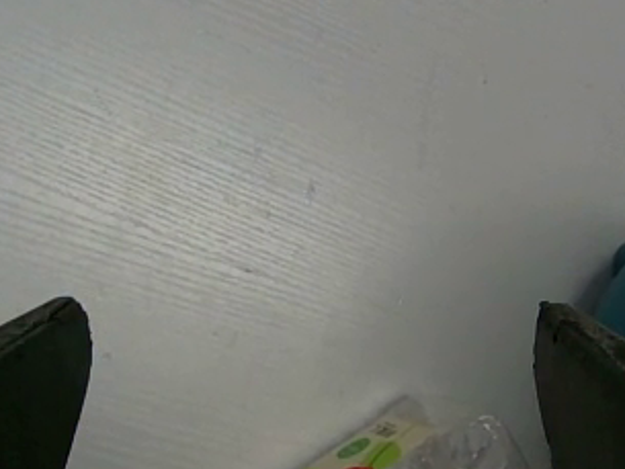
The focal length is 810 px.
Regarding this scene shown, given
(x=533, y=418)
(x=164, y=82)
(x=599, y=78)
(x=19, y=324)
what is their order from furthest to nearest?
(x=599, y=78) → (x=533, y=418) → (x=164, y=82) → (x=19, y=324)

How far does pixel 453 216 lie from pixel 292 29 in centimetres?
12.7

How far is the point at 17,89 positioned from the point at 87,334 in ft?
0.767

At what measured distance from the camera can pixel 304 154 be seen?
1.295 ft

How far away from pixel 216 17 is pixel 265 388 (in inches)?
6.98

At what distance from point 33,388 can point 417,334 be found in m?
0.301

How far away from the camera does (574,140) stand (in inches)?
17.83

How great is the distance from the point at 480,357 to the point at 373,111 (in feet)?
0.457

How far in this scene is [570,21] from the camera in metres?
0.459

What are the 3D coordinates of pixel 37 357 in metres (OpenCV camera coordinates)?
(-0.042, 0.019, 0.125)

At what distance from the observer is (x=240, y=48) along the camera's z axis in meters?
0.388

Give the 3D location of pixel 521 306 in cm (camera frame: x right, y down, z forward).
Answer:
(11.3, 3.9, 43.1)

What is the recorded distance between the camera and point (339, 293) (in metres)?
0.394

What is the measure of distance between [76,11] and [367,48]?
5.63 inches

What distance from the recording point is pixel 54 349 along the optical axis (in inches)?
5.20

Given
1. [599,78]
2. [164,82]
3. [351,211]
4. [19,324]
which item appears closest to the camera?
[19,324]

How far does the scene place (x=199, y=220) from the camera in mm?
374

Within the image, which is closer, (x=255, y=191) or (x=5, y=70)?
(x=5, y=70)

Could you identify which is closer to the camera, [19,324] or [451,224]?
[19,324]

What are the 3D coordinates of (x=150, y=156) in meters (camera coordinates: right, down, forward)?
(-0.073, -0.035, 0.369)

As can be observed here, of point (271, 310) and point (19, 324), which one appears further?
point (271, 310)

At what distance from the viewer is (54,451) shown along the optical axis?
0.132 m

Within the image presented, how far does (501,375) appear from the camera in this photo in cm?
42.2
